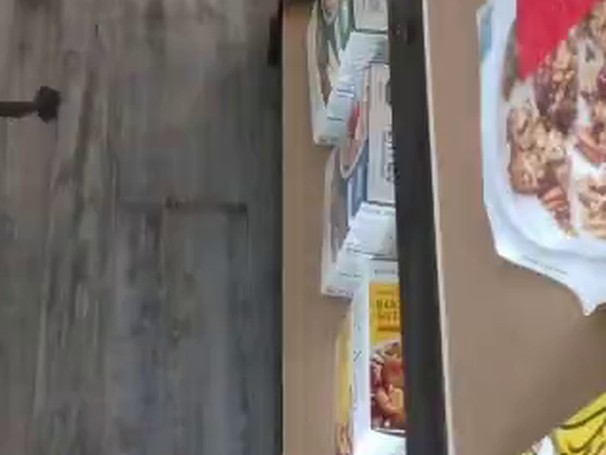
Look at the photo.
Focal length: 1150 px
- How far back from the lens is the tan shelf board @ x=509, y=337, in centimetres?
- About 36.0 centimetres
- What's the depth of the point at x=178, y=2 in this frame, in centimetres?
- About 126.3 centimetres
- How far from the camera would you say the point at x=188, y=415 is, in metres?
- About 1.068 metres
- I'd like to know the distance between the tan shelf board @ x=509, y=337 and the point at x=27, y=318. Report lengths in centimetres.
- About 80.6 centimetres
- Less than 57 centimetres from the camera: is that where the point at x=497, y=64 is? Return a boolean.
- True
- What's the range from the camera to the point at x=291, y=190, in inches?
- About 43.2 inches
